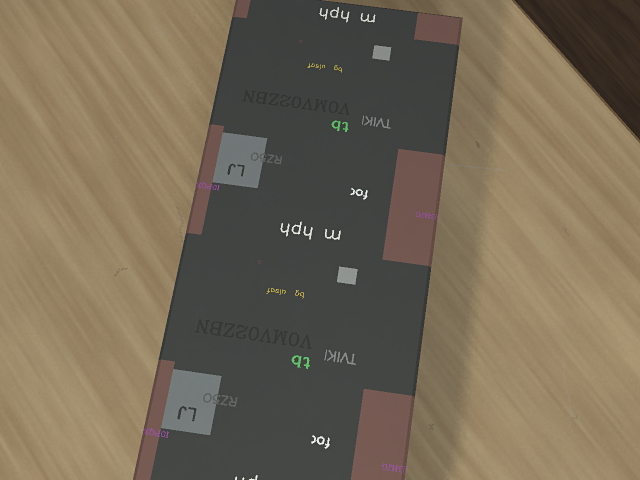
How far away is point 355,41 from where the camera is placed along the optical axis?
13.42 inches

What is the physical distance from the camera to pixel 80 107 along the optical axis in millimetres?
443

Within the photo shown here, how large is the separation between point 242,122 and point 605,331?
0.149m

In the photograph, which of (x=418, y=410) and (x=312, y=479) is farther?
(x=418, y=410)

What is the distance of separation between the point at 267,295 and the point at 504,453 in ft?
0.389

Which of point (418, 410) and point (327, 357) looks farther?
point (418, 410)

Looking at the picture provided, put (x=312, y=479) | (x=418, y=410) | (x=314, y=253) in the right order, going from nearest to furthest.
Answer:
1. (x=312, y=479)
2. (x=314, y=253)
3. (x=418, y=410)

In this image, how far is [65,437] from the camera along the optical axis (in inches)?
15.52

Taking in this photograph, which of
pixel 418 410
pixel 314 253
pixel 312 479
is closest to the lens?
pixel 312 479

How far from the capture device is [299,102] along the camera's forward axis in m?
0.333

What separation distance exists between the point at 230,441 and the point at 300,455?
0.055 ft

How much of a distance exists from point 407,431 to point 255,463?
0.119ft

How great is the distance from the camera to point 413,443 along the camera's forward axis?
0.393 m

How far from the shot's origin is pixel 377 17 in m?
0.344

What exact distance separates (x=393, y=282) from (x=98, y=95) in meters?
0.175

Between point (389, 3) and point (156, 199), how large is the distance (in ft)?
0.370

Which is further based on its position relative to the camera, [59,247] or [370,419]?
[59,247]

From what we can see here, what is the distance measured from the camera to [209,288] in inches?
12.28

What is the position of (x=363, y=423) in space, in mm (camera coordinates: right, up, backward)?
(10, -43, -298)

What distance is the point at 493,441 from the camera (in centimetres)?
39.3

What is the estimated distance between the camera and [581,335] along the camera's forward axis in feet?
1.335

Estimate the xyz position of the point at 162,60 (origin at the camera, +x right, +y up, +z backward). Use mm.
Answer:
(-56, 64, -450)

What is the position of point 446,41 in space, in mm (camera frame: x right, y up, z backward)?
(34, 54, -341)
